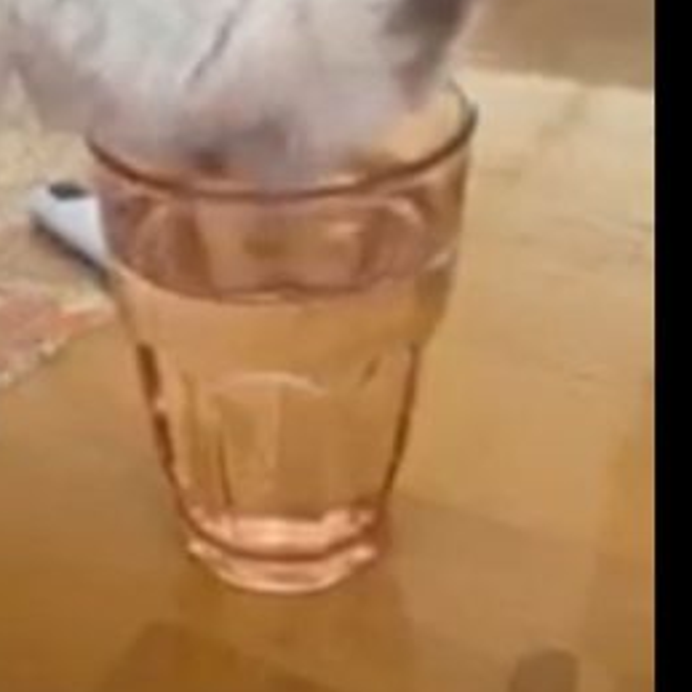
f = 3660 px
(1) which is bigger between the glass base and the glass rim @ (x=305, y=191)
Solution: The glass rim, by longest dimension.
